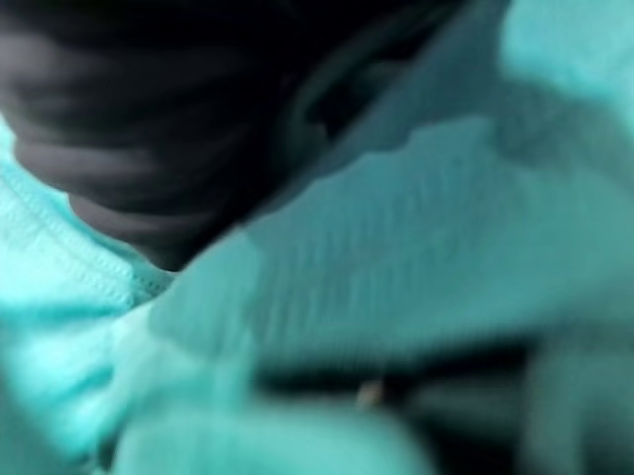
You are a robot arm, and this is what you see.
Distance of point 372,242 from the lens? 61 millimeters
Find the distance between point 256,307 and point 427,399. 34 millimeters
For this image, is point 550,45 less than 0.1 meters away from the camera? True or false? True
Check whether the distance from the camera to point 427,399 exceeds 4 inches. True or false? False
